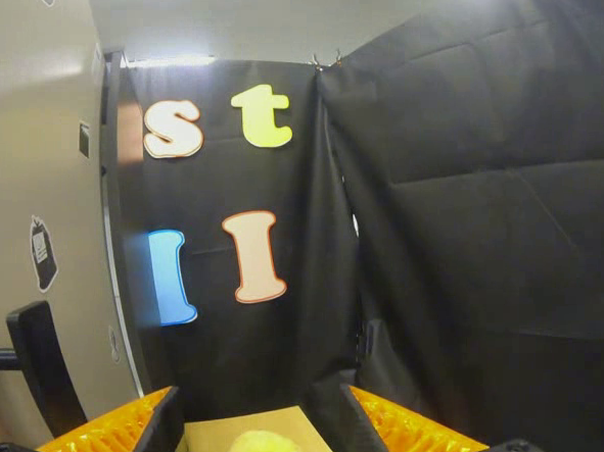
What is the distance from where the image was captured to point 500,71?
1.930ft

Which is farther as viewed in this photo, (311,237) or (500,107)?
(311,237)

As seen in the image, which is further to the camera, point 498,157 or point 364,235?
point 364,235

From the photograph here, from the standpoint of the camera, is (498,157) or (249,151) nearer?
(498,157)

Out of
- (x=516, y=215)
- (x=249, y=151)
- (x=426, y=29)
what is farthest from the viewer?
(x=249, y=151)

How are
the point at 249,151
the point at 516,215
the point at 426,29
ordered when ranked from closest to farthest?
1. the point at 516,215
2. the point at 426,29
3. the point at 249,151

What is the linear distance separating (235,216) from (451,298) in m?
0.67

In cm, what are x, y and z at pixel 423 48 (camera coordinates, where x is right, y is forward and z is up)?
(36.2, 76.0, 58.0)

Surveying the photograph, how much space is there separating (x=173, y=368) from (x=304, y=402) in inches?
19.79

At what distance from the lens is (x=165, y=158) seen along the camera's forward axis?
2.944 feet

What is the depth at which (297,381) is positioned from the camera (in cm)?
102.7

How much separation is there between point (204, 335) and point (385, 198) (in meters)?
0.70

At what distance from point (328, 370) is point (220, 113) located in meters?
1.05

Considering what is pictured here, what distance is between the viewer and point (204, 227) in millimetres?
931

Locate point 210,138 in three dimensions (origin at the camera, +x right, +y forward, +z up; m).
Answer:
(-0.286, 0.982, 0.325)

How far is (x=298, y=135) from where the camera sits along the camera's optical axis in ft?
3.69

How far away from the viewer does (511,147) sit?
603 millimetres

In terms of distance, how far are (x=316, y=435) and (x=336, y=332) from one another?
390 mm

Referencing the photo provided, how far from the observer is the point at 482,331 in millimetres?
660

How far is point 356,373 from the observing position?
985 mm

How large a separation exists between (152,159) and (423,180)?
764mm

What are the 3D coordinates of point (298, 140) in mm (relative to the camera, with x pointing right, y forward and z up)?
(-5, 1123, 346)

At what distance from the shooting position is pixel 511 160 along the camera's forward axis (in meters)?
0.61
